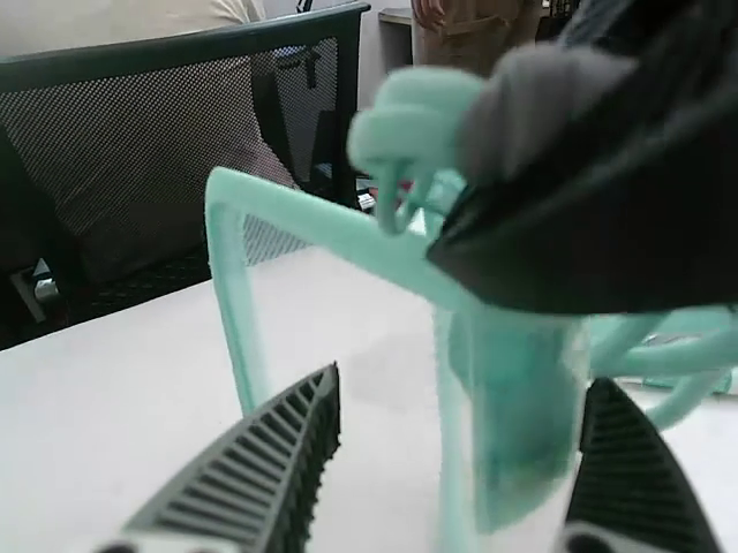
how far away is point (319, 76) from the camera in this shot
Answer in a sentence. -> The distance from the camera to point (319, 76) is 70.1 cm.
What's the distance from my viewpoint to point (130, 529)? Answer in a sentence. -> The distance between the lens and point (130, 529) is 7.7 cm.
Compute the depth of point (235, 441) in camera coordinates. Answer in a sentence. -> The depth at point (235, 441) is 9.6 cm.
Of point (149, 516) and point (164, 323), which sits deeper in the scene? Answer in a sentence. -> Out of point (149, 516) and point (164, 323), the one further from the camera is point (164, 323).
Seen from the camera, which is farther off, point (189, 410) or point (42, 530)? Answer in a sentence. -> Of point (189, 410) and point (42, 530), the more remote from the camera is point (189, 410).
